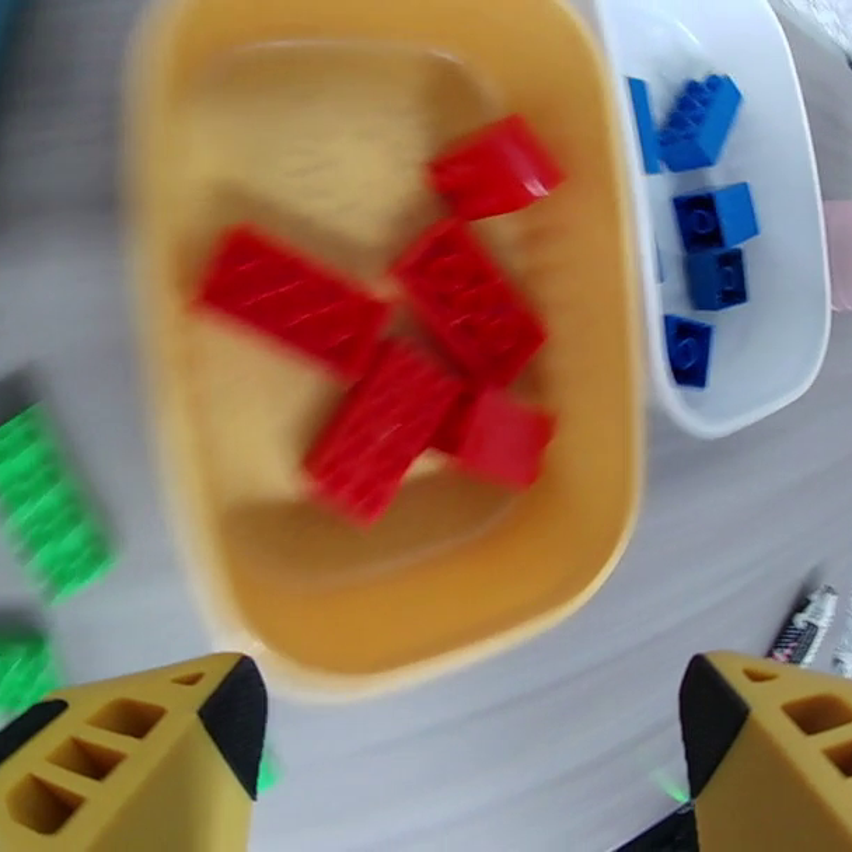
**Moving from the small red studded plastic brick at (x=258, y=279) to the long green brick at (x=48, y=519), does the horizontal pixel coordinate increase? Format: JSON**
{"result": "no"}

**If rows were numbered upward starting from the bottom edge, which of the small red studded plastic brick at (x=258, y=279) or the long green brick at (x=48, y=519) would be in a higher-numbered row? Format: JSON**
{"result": "the small red studded plastic brick"}

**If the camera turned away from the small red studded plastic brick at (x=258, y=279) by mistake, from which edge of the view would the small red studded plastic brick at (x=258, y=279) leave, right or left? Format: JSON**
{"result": "left"}

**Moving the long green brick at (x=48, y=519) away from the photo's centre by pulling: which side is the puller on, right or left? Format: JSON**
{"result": "left"}

